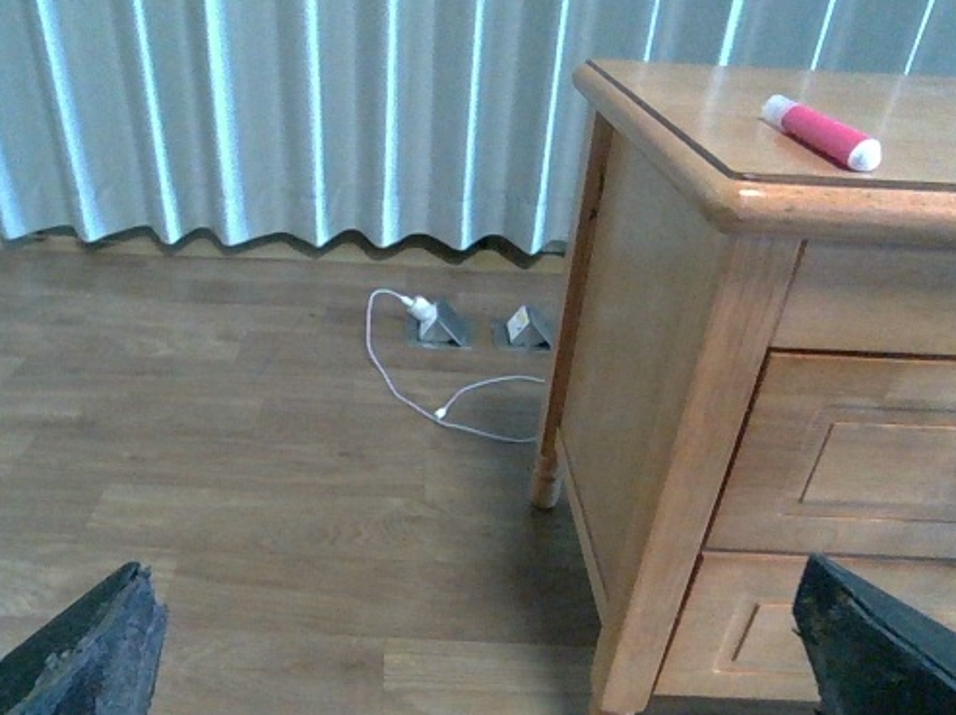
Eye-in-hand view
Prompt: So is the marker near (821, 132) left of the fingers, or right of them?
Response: Pretty sure it's right.

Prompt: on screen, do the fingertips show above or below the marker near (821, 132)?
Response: The fingertips appear below the marker near (821, 132) in the 2D image.

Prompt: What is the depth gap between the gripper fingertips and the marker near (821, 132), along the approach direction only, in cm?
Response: 36.0 cm forward.

